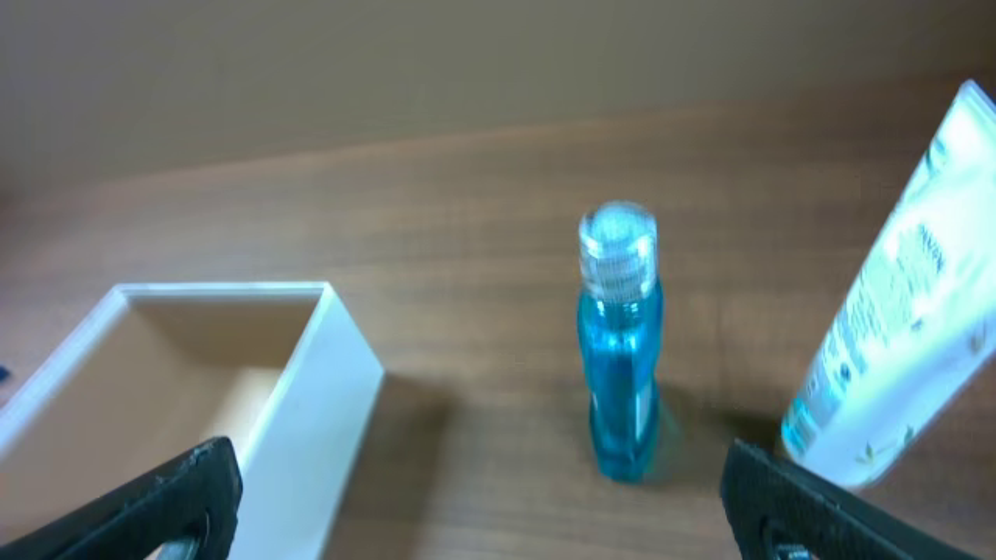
Tracing a straight line with your finger from the white tube at (894,343) toward the bottle at (618,358), do you move left or right?
Left

Cropping steadily from the left border, which object starts losing pixels first: the bottle at (618,358) or the white tube at (894,343)?
The bottle

